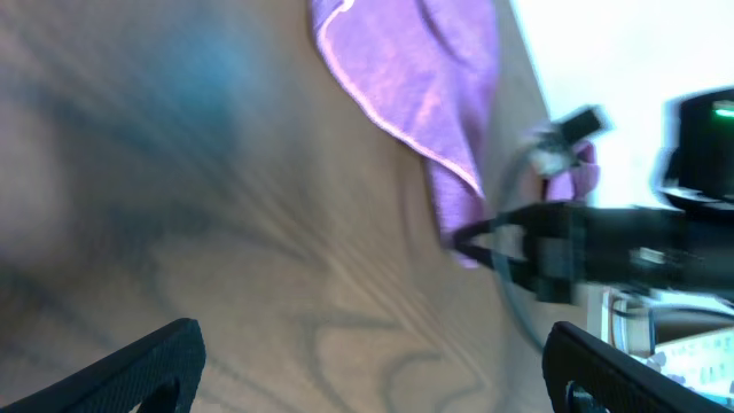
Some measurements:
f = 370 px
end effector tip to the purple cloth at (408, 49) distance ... 27.1 cm
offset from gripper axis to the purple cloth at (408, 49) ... right by 3.2 cm, up by 5.4 cm
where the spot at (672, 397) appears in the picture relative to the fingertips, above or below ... below
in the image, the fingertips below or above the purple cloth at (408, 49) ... below
